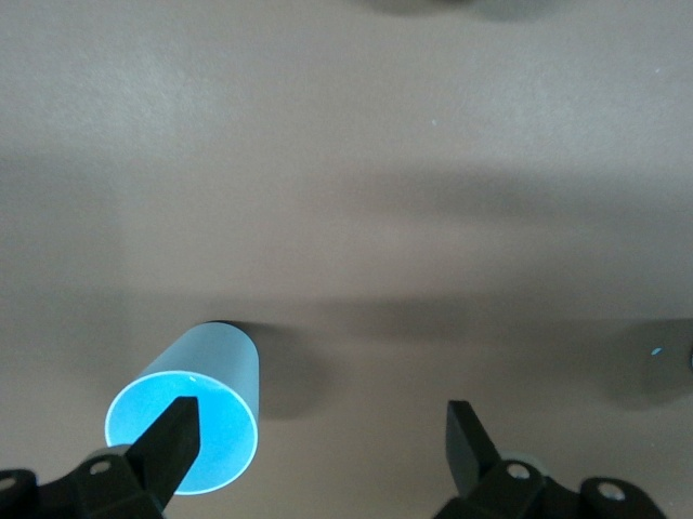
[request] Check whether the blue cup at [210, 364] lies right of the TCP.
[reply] No
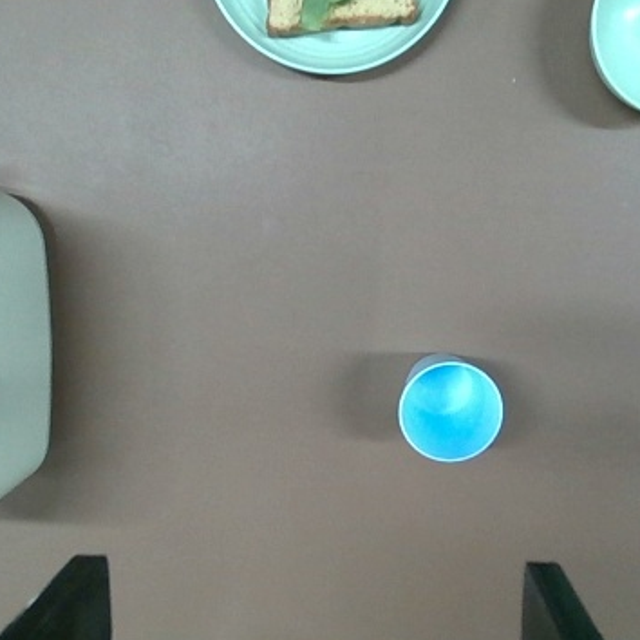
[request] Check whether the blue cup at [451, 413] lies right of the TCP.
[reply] Yes
